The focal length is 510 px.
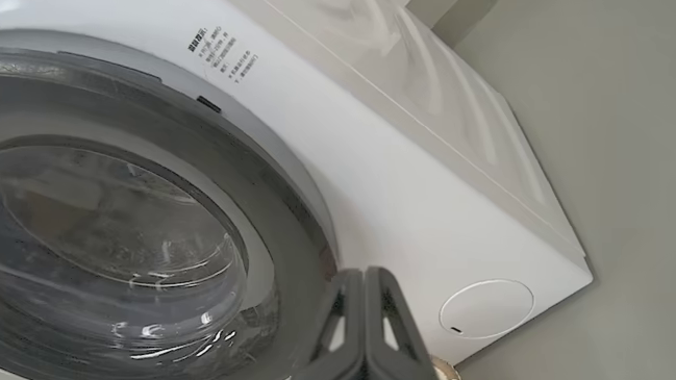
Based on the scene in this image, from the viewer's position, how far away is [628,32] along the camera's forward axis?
2.572 feet

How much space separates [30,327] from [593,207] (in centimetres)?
69.9

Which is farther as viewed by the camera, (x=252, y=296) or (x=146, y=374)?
(x=146, y=374)

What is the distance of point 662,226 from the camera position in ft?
1.838

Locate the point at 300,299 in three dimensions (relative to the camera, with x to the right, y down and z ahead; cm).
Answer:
(-3.8, 10.7, 49.0)

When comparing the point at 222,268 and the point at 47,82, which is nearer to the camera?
the point at 47,82

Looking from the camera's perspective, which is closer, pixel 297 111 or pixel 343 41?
pixel 297 111

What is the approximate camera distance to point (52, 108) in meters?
0.390

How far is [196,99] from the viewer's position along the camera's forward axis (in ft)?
1.339

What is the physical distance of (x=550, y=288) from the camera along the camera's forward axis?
556mm

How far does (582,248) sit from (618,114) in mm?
210

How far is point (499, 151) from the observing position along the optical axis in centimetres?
63.9

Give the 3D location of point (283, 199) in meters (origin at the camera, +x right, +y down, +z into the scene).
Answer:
(-0.047, 0.008, 0.433)

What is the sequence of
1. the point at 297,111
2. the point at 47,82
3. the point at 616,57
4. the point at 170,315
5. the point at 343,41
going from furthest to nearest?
the point at 616,57 → the point at 170,315 → the point at 343,41 → the point at 297,111 → the point at 47,82

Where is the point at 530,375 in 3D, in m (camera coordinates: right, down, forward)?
(0.230, 0.223, 0.592)

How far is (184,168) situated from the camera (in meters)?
0.413

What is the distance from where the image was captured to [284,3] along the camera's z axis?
18.23 inches

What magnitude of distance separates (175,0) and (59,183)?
0.725 feet

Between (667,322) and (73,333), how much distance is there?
25.58 inches

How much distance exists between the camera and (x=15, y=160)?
0.467m

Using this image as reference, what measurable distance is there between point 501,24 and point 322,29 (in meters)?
0.766

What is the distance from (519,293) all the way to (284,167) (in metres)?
0.301

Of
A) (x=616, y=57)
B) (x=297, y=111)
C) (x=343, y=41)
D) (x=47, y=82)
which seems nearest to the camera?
(x=47, y=82)
